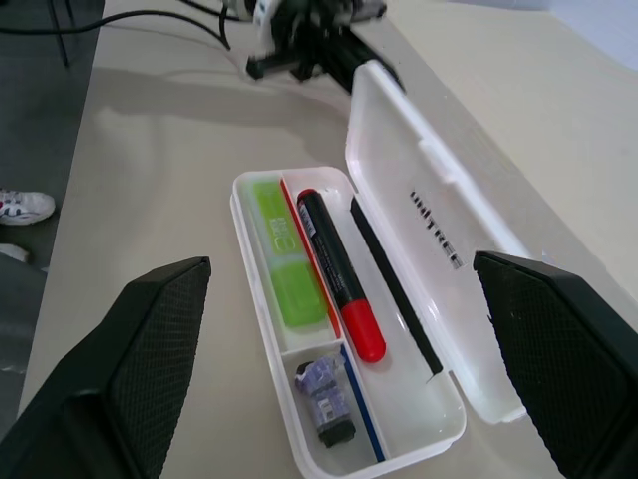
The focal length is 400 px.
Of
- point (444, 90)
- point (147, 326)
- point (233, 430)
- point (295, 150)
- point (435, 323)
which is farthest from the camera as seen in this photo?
point (444, 90)

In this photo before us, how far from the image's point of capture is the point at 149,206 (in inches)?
10.75

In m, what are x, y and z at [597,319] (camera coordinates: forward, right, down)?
(0.065, 0.048, 0.014)

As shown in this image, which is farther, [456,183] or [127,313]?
[456,183]

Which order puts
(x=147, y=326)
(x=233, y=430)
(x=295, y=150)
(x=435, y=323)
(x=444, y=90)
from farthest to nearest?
(x=444, y=90), (x=295, y=150), (x=435, y=323), (x=233, y=430), (x=147, y=326)

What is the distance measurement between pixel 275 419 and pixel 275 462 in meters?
0.02

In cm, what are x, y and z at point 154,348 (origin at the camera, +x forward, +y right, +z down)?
(6.7, -2.7, 1.9)

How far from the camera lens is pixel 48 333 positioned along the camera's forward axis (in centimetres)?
20.6

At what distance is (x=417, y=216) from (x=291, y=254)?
0.273ft

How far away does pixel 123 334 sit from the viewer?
6.3 centimetres

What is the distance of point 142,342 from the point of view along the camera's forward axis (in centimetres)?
6.4

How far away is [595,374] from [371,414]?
152mm

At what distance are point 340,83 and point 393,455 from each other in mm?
249

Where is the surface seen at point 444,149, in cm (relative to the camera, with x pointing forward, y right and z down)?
(21.3, 7.2, -4.9)

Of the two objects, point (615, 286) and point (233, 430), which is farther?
point (615, 286)

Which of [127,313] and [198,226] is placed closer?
[127,313]

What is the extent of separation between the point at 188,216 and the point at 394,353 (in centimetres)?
16.6

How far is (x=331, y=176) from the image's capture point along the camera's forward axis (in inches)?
12.12

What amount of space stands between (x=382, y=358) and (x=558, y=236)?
0.21 meters

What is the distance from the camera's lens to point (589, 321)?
0.211ft

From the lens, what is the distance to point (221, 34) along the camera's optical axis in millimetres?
426

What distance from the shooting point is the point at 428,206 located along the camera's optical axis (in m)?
0.23

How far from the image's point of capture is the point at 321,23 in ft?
0.91
